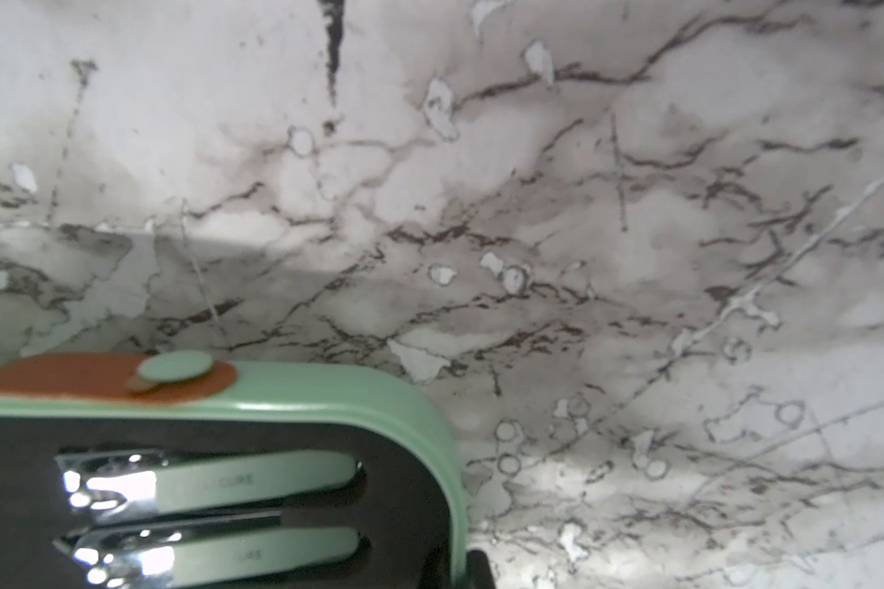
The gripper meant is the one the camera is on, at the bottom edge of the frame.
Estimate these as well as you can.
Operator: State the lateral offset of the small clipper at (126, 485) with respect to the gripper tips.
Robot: 6.0 cm left.
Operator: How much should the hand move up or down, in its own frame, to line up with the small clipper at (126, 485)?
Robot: 3.1 cm up.
